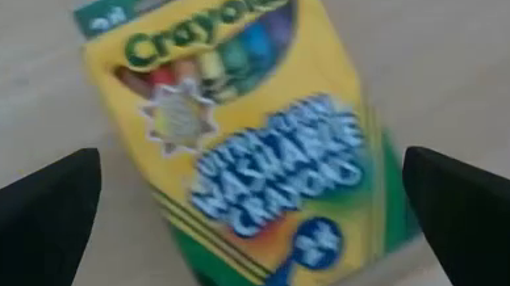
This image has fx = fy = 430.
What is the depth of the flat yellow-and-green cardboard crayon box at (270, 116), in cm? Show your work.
True size ≈ 7.2 cm
Edge pixels: (146, 179), (356, 74)
Size in the image = √((356 − 146)² + (179 − 74)²) = 235 px
Depth = focal length × true size / size in the image = 430 × 7.2 / 235 = 13.2 cm
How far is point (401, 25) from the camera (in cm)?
16.5
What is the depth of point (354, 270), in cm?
12.6
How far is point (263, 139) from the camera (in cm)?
12.7
